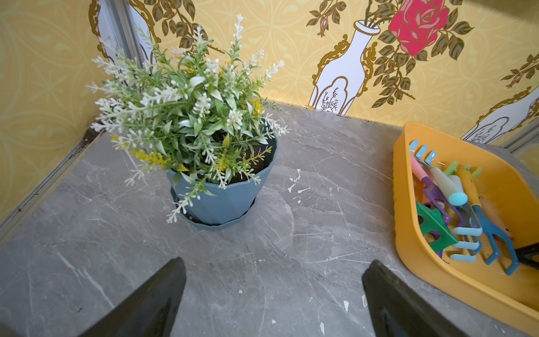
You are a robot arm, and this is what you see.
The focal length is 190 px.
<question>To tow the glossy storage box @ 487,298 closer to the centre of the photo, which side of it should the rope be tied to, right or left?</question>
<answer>left</answer>
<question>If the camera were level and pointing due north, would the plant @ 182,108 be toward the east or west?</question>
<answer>west</answer>
